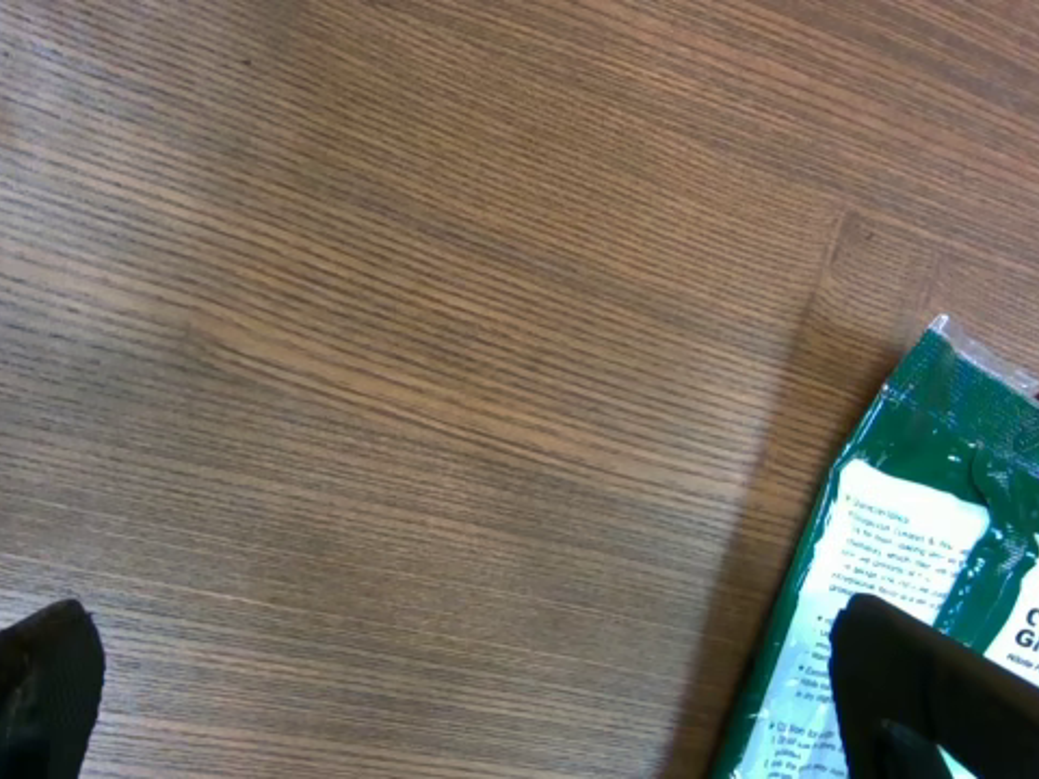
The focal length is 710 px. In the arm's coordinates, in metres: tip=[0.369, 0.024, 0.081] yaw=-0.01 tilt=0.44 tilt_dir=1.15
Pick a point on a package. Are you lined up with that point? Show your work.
Package: pixel (988, 505)
Spot straight below the gripper: (396, 498)
Error right in the picture ≈ 0.180 m
Error up in the picture ≈ -0.005 m
Picture right, in the arm's axes = (cos(yaw), sin(yaw)) = (cos(-0.01), sin(-0.01)) = (1.000, -0.010)
Picture up, in the arm's axes = (-sin(yaw), cos(yaw)) = (0.010, 1.000)
Move = error right * picture right + error up * picture up = 0.180 * (1.000, -0.010) + (-0.005) * (0.010, 1.000) = (0.180, -0.007) m
Target = tip + move = (0.369, 0.024) + (0.180, -0.007) = (0.549, 0.017) m
Distance to move = sqrt(0.180^2 + (-0.007)^2) = 0.180 m
Lined up (within 0.02 m)? 0.180 >= 0.02, so no
